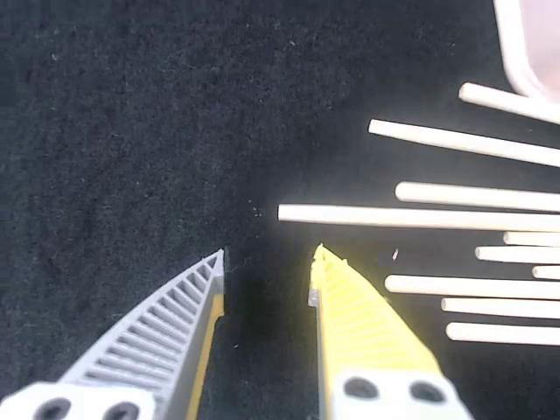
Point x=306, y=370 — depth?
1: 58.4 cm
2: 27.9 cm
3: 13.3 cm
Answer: 3
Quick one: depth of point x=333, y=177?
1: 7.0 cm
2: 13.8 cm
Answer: 2
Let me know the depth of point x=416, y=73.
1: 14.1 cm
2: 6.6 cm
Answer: 1
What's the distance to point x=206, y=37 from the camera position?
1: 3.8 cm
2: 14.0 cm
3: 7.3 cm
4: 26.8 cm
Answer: 2
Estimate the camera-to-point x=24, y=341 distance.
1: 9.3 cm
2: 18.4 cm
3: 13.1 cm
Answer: 3
